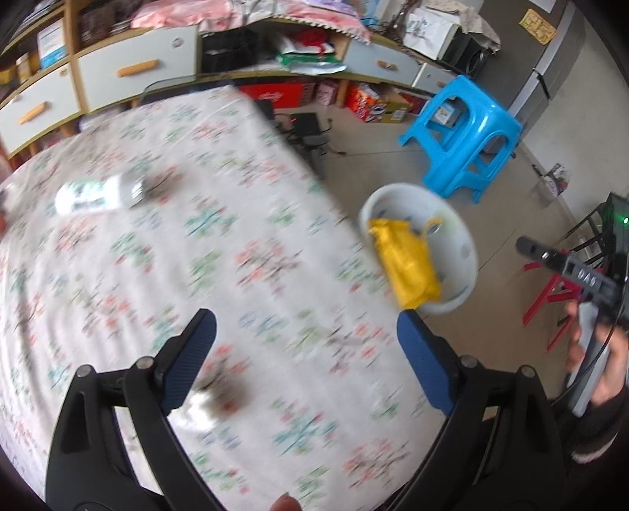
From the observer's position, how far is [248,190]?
23.9 cm

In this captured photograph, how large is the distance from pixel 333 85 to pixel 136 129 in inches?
36.77

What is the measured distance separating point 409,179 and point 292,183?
75.3cm

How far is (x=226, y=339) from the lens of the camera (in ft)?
0.547

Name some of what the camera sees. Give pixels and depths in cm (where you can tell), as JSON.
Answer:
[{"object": "bucket", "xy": [468, 251], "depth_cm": 29.7}, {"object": "flowered tablecloth", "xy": [196, 255], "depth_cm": 19.4}, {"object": "crushed clear plastic bottle", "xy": [98, 192]}, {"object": "red stool", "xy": [550, 295]}]

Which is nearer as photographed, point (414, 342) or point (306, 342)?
point (414, 342)

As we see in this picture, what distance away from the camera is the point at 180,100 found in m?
0.297

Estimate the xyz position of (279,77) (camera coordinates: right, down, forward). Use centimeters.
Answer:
(-10.2, -67.3, 78.6)

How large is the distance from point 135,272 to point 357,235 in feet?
0.715

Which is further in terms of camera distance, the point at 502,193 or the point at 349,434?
the point at 502,193

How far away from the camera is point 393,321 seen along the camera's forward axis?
0.202 metres

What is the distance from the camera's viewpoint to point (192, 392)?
0.460ft

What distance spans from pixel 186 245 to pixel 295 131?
568 millimetres

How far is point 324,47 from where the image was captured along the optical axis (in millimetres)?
693

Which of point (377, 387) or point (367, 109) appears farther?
point (367, 109)

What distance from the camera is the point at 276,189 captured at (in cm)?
24.7

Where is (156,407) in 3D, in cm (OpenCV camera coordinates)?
(-4.2, 4.5, 4.7)

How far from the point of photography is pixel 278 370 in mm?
164
